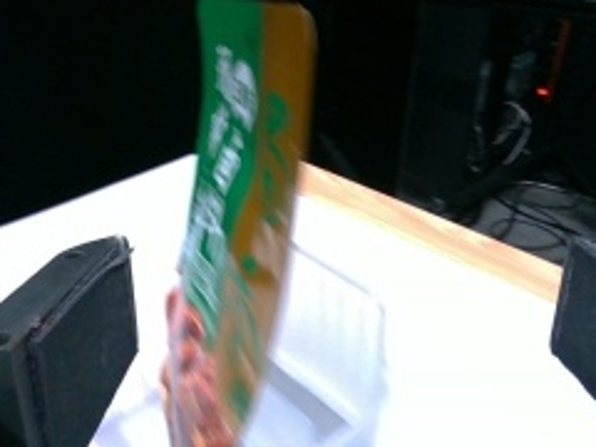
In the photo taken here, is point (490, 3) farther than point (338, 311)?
Yes

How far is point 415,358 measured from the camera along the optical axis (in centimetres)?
35.3

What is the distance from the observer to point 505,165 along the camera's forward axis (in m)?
1.834

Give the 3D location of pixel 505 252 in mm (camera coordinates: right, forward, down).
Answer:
(185, 479, 26)

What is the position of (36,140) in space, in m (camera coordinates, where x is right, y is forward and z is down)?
(-0.574, 1.187, -0.181)

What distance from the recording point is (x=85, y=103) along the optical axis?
4.027 feet

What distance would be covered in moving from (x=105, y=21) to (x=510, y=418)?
3.849 ft

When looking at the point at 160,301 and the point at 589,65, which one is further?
the point at 589,65

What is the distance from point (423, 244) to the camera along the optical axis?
0.480 meters

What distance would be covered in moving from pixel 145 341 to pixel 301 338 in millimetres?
127

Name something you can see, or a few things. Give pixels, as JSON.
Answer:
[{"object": "pouch", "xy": [237, 257]}]

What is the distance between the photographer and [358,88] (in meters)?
1.541

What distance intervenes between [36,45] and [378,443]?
111.7 centimetres

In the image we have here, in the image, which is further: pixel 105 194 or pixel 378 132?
pixel 378 132

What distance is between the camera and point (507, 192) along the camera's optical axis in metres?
1.921

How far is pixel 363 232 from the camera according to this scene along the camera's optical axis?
489mm

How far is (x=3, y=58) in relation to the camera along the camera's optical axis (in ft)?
3.562

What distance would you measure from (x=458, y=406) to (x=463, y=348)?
51 millimetres
